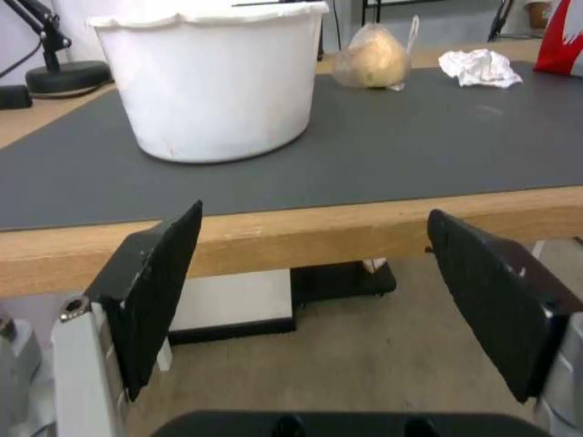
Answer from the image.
how far away is the spot at pixel (171, 88) from the camera in this shot
Tell me briefly. Answer: 20.9 centimeters or so.
Could you estimate how far the spot at pixel (490, 394) is from the camera? Tell me briefly. Answer: Somewhere near 95.1 centimeters.
Estimate the distance between the camera and the bowl located at (209, 79). Tell me briefly. Answer: 20.4 centimeters, roughly.
what depth is the spot at pixel (267, 380) at
Tell me briefly. Answer: 103.1 centimeters, roughly.
